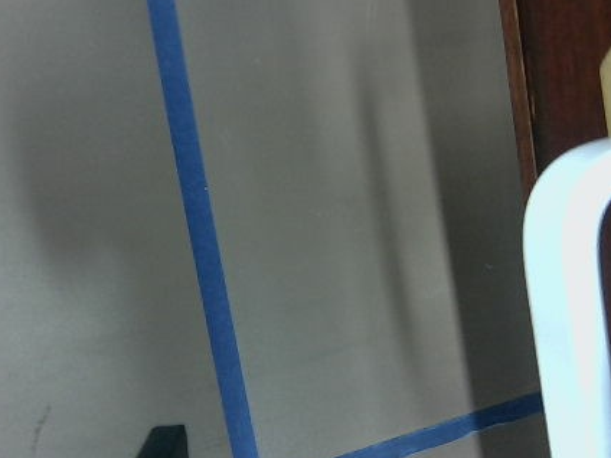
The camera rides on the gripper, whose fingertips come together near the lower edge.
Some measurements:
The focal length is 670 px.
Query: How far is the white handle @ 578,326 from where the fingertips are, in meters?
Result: Measured at the fingertips, my distance to the white handle @ 578,326 is 0.056 meters.
